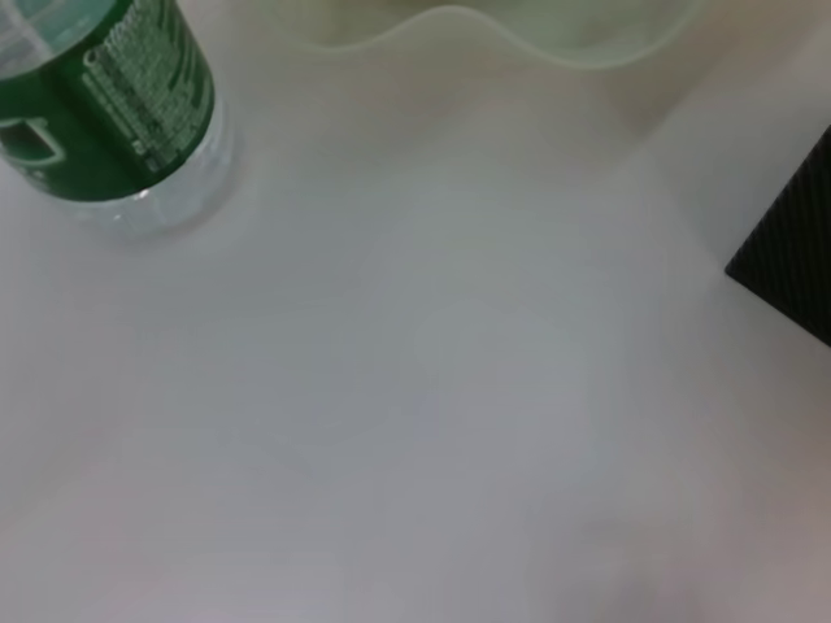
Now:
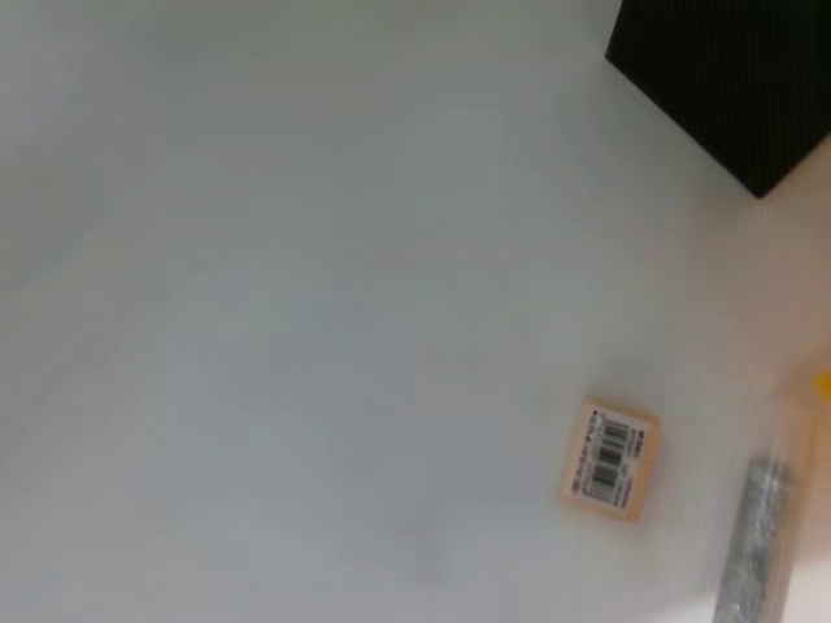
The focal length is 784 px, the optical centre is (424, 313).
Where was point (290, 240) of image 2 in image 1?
[372, 543]
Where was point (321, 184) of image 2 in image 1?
[401, 463]
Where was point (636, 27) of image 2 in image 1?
[778, 249]
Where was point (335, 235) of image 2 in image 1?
[428, 530]
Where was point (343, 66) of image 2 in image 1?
[409, 311]
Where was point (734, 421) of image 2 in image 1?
out of view
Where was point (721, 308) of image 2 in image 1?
out of view
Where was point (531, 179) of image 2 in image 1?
[662, 430]
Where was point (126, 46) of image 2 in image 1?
[148, 313]
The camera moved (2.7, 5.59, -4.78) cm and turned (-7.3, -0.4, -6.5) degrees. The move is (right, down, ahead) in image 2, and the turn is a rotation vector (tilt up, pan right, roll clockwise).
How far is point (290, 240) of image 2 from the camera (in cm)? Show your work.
Same point in image 1: (372, 543)
Lens distortion: small
Corrected for the turn = (372, 543) rotated by (7.3, 0.4, 6.5) degrees = (359, 431)
Disparity in y = 431 - 240 = 191 px
Pixels from centre = 431 - 313 = 118 px
Depth = (focal length × move down - pixels from centre × move ahead) / disparity = (784 × 5.59 - 118 × (-4.78)) / 191 = (4382.56 - (-564.04)) / 191 = 4946.6 / 191 = 25.9 cm
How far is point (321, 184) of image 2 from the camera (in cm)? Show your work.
Same point in image 1: (401, 463)
Lens distortion: small
Corrected for the turn = (401, 463) rotated by (7.3, 0.4, 6.5) degrees = (396, 358)
Disparity in y = 358 - 184 = 174 px
Pixels from centre = 358 - 313 = 45 px
Depth = (focal length × move down - pixels from centre × move ahead) / disparity = (784 × 5.59 - 45 × (-4.78)) / 174 = (4382.56 - (-215.1)) / 174 = 4597.66 / 174 = 26.4 cm
